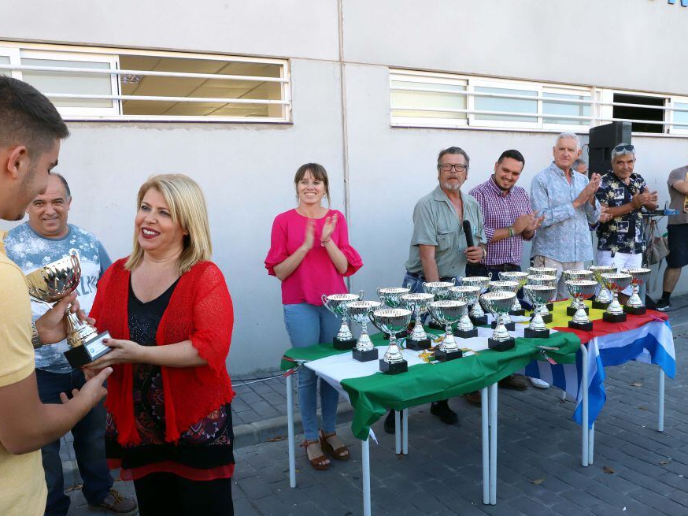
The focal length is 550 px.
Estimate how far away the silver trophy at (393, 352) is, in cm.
291.0
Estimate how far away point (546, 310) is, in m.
3.754
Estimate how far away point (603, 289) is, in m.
4.074
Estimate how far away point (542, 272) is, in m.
4.180
